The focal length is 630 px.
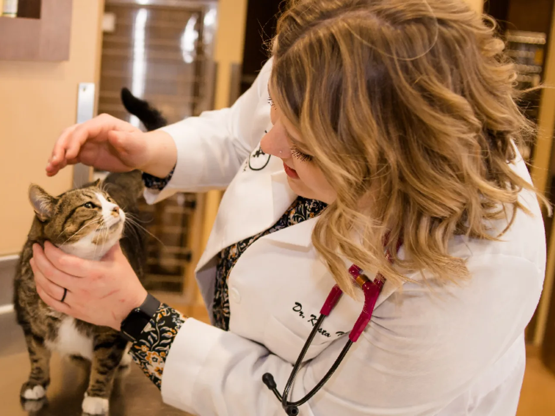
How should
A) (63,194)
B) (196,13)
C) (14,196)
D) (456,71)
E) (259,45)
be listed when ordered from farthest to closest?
(259,45) > (196,13) > (14,196) > (63,194) > (456,71)

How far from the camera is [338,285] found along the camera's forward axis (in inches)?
29.1

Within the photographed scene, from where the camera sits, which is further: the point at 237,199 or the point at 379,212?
the point at 237,199

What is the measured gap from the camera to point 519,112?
73 centimetres

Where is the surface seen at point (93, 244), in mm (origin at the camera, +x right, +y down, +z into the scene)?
(-270, 53, 921)

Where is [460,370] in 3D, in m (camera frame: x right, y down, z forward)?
(0.21, 0.18, 0.72)

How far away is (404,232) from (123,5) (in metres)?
2.67

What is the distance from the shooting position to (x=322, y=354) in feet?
2.66

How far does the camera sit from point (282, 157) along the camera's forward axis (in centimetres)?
75

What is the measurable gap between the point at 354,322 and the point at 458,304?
0.14 meters

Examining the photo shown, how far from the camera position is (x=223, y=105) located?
10.2 ft

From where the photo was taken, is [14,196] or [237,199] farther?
[14,196]

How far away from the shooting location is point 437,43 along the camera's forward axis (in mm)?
638

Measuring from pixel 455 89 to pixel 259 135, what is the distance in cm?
53

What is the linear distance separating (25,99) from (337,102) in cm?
86

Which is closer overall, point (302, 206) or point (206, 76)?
point (302, 206)

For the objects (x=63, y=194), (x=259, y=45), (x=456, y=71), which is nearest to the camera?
(x=456, y=71)

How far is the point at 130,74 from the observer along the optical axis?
10.2 feet

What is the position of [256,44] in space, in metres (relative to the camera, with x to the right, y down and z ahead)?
(-0.12, -0.94, 3.63)

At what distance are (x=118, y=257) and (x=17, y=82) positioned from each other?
0.58m

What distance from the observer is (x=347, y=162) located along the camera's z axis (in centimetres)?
66

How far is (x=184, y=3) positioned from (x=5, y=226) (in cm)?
194

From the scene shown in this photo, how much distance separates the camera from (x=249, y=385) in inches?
32.5
